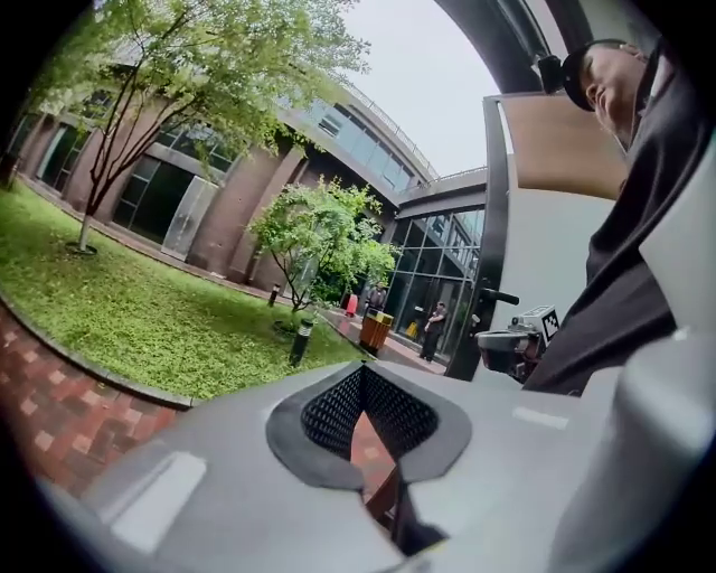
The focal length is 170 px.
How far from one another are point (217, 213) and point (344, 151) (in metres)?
5.080

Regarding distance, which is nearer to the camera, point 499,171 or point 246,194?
point 499,171

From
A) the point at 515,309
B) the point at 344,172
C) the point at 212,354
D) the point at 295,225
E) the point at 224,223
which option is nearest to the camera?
the point at 515,309

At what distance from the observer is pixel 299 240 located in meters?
2.300

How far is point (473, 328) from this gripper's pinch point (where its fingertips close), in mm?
508

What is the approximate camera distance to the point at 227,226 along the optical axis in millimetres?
4393

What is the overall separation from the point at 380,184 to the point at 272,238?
6.236 meters

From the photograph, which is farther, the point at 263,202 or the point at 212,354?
the point at 263,202

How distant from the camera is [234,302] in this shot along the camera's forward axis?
2.836 meters

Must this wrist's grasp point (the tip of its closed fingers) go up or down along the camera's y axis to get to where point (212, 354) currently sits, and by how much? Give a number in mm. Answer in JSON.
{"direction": "down", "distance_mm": 594}

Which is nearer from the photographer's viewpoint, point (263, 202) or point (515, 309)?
point (515, 309)

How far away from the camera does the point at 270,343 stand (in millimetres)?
1989

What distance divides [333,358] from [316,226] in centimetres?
196.0

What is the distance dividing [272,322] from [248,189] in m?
4.714

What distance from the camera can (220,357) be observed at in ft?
4.056

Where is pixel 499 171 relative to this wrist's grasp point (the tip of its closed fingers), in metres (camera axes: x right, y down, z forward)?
(0.584, -0.532, 0.405)

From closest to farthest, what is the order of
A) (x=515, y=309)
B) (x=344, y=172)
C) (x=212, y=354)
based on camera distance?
1. (x=515, y=309)
2. (x=212, y=354)
3. (x=344, y=172)

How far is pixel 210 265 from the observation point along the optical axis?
4255mm

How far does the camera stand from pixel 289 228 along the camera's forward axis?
2320 mm

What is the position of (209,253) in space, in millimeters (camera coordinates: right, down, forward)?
(-4676, -958, 4196)

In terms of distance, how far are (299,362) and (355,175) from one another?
6985 millimetres

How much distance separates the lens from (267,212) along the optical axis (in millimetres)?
2320

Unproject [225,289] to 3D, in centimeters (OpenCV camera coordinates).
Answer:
(-318.3, 12.1, 337.9)

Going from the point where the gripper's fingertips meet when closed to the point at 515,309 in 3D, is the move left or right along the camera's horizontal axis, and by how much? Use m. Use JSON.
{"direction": "right", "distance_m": 0.472}

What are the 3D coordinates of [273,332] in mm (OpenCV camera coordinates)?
(-1300, 734, 2326)

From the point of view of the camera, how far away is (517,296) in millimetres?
418

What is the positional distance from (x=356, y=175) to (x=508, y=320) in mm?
7367
